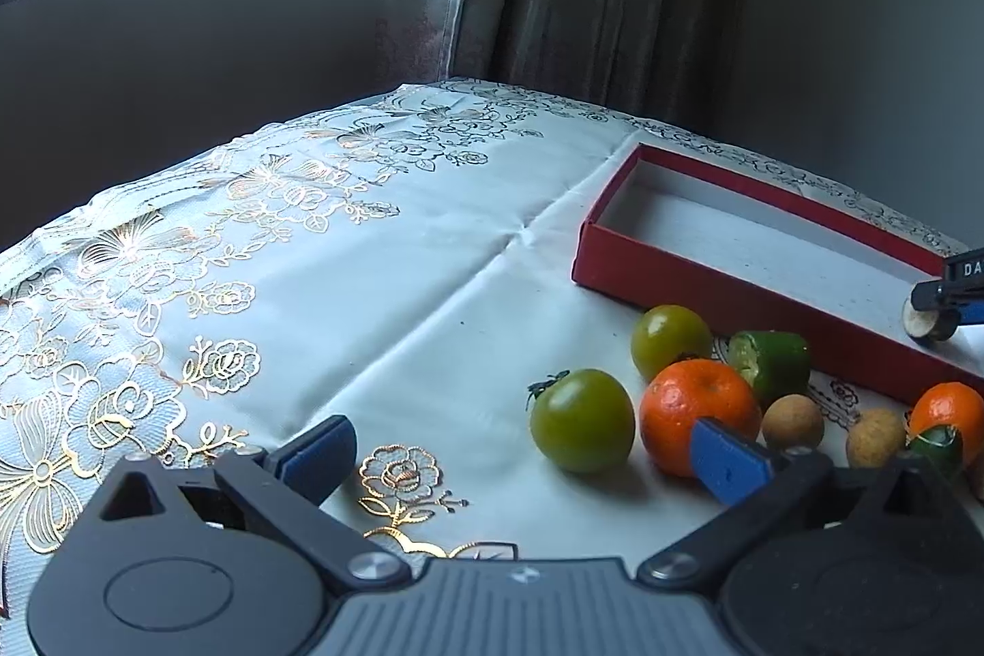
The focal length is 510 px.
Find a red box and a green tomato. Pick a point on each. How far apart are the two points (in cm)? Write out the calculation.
Red box: pixel (734, 247), depth ≈ 32.9 cm
Green tomato: pixel (582, 416), depth ≈ 15.4 cm
Gap in the image plane ≈ 14.5 cm
Depth gap = 32.9 − 15.4 = 17.5 cm
Total distance = √(gap in the image plane² + depth gap²) = √(14.5² + 17.5²) = 22.7 cm
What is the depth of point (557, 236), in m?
0.305
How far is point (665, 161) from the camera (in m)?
0.387
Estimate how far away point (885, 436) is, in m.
0.164
